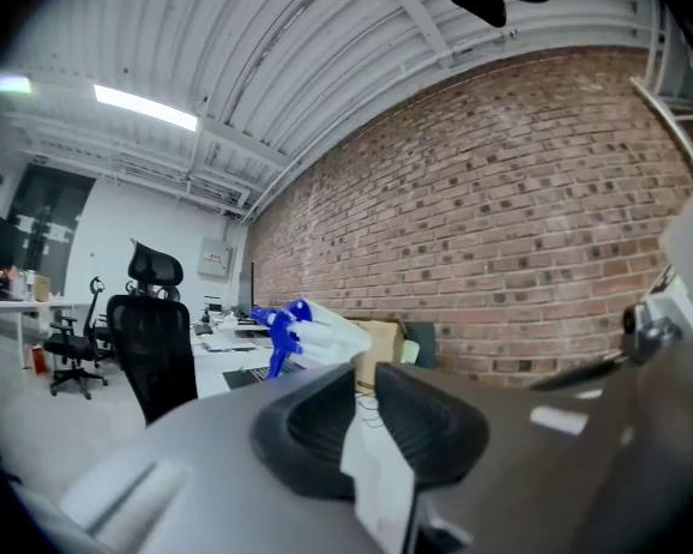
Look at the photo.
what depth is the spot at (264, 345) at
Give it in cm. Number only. 107.6
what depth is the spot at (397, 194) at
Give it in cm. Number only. 87.4
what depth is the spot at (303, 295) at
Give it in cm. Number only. 129.3
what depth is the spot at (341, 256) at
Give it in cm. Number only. 109.5
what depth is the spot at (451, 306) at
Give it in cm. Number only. 61.2
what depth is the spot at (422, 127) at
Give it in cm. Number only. 81.0
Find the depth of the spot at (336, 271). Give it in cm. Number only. 110.1
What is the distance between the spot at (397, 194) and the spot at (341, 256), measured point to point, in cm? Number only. 48.0
